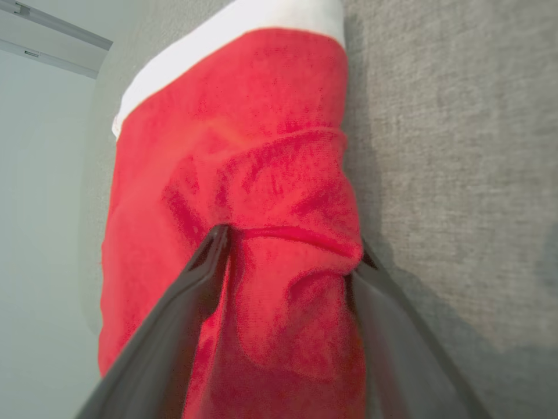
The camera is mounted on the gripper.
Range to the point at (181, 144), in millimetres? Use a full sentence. In camera coordinates, the point at (181, 144) has a depth of 138 millimetres.
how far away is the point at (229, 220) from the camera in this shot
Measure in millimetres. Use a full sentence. The point at (229, 220) sits 109 millimetres from the camera.
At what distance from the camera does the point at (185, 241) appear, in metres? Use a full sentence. The point at (185, 241) has a depth from the camera of 0.123 metres.
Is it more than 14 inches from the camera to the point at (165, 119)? Nope.
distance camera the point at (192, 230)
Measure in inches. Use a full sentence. The point at (192, 230) has a depth from the camera of 4.9 inches.
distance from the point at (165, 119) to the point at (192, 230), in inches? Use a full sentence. The distance from the point at (165, 119) to the point at (192, 230) is 2.9 inches.
